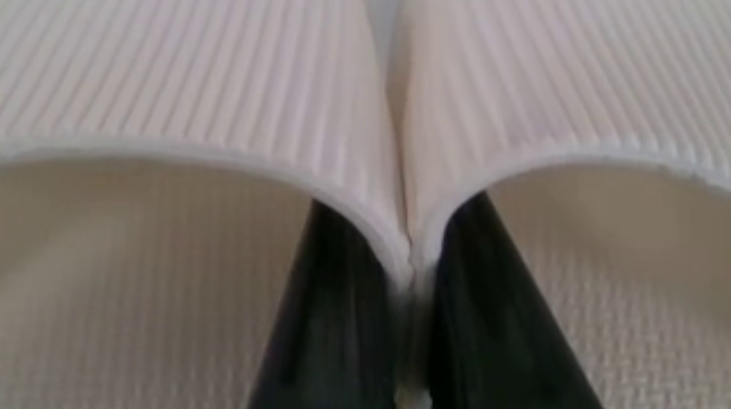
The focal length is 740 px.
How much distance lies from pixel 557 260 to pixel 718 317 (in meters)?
0.03

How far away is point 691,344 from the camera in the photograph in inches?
5.35

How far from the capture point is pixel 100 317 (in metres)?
0.14

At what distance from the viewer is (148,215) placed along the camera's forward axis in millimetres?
151

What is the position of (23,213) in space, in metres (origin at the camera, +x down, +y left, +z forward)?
(0.002, 0.068, 0.145)

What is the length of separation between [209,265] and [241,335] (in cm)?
1.6

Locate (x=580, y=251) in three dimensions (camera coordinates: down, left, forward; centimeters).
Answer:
(0.9, -4.1, 14.5)

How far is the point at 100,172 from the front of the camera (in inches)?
5.93

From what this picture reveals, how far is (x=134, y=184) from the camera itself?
152 mm

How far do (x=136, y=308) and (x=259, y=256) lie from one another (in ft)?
0.08

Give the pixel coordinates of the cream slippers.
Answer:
(148, 57)

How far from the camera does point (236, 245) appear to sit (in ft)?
0.49

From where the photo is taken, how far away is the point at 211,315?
0.14 meters

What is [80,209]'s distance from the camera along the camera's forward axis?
14.9cm
